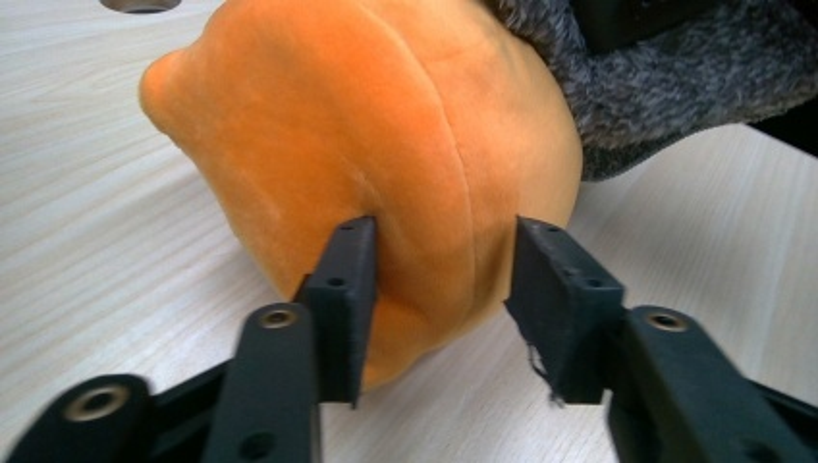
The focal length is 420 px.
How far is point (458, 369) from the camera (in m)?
0.151
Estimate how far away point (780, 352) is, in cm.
17.9
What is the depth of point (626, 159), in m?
0.152
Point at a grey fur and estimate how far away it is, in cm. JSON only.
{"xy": [726, 70], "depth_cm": 12.3}
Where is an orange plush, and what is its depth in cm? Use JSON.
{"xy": [348, 110], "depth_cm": 8.4}
